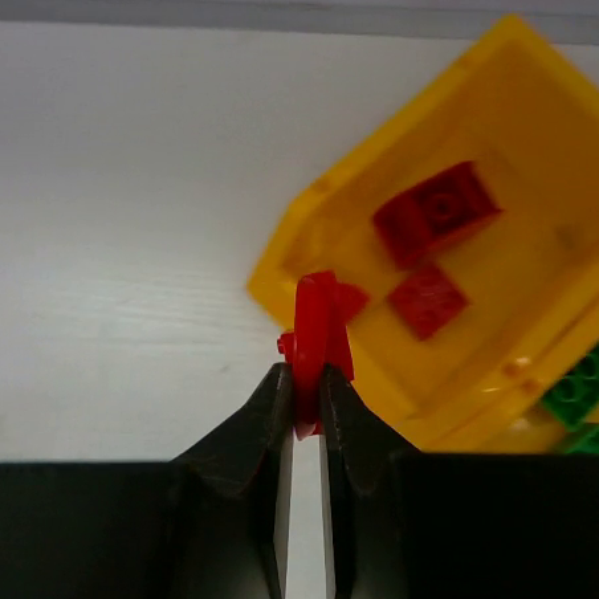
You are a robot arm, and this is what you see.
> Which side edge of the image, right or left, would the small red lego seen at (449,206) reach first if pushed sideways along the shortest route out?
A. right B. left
A.
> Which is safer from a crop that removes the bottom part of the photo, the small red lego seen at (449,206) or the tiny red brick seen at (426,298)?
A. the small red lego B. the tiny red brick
A.
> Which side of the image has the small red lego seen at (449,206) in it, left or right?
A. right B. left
A.
